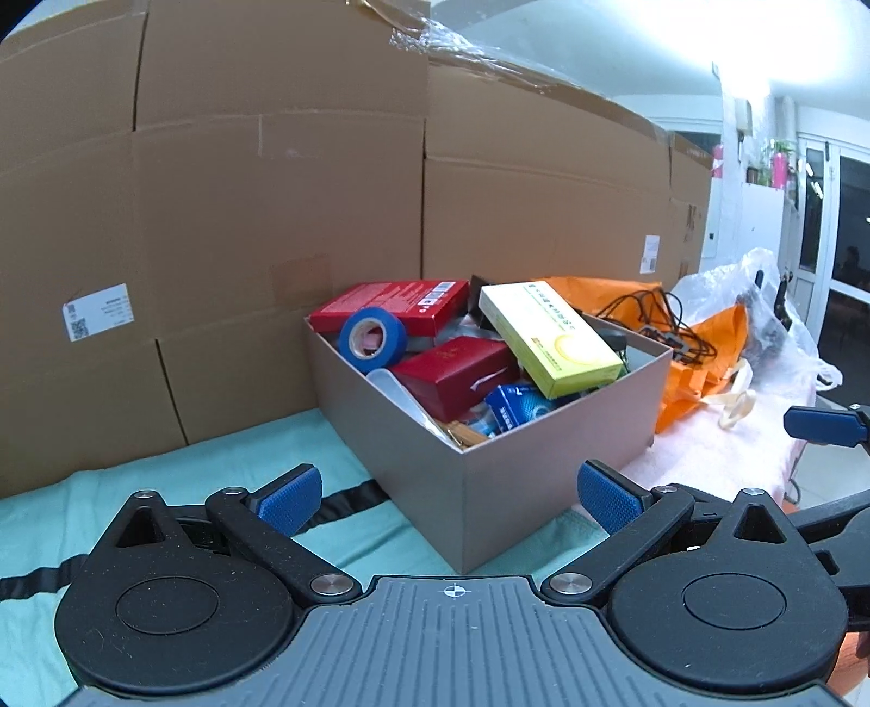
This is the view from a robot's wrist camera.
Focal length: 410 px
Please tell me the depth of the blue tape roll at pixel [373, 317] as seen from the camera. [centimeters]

It's about 34.1 centimeters away.

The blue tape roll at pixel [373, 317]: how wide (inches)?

Probably around 2.2 inches.

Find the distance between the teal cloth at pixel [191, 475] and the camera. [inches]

I'd estimate 14.1 inches.

